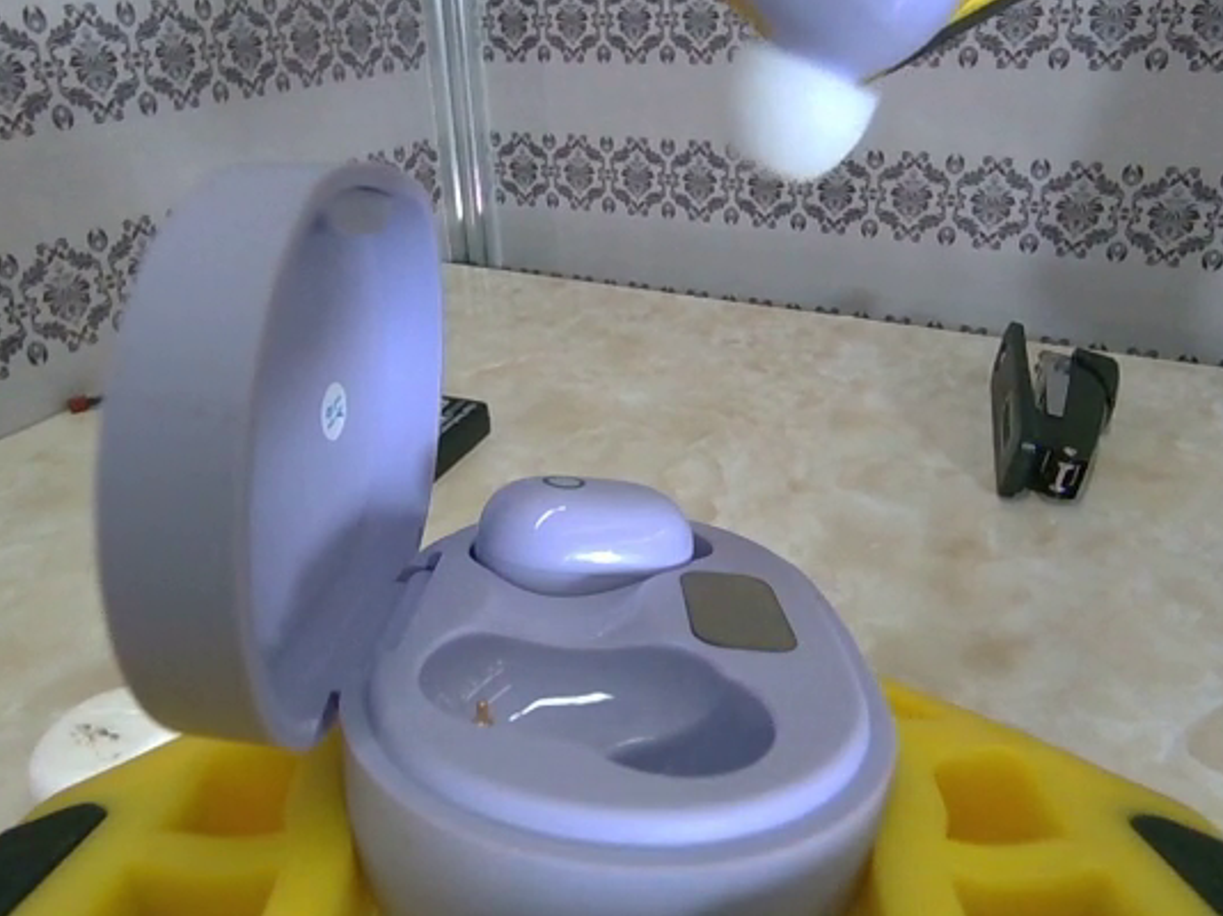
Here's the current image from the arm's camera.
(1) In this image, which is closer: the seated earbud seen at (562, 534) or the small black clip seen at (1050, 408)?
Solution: the seated earbud
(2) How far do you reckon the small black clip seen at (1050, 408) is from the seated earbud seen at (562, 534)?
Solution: 45.9 centimeters
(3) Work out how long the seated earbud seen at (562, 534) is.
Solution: 2.0 centimeters
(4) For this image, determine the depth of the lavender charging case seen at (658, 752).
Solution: 6.3 centimeters
